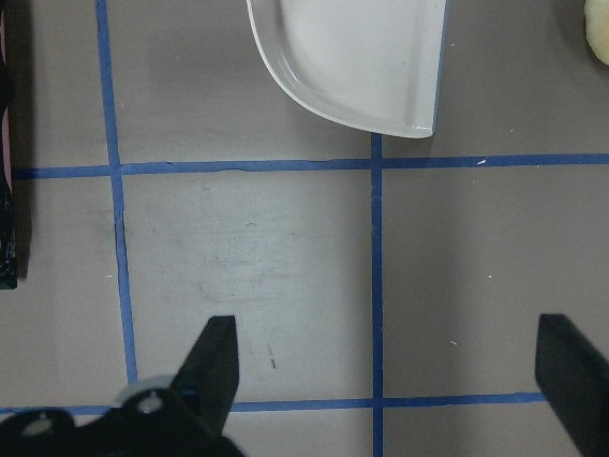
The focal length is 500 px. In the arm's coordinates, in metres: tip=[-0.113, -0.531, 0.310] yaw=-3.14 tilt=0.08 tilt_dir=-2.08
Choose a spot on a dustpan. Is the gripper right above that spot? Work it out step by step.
Dustpan: at (346, 14)
Spot straight below the gripper: (358, 196)
Offset right in the picture ≈ -0.009 m
Offset up in the picture ≈ 0.160 m
Picture right, in the arm's axes = (cos(yaw), sin(yaw)) = (cos(-3.14), sin(-3.14)) = (-1.000, -0.002)
Picture up, in the arm's axes = (-sin(yaw), cos(yaw)) = (0.002, -1.000)
Move = offset right × picture right + offset up × picture up = -0.009 × (-1.000, -0.002) + 0.160 × (0.002, -1.000) = (0.009, -0.160) m
New position = tip + move = (-0.113, -0.531) + (0.009, -0.160) = (-0.104, -0.691) m
Distance to move = √(0.009² + (-0.160)²) = 0.160 m
Lined up (within 0.02 m)? 0.160 ≥ 0.02, so no
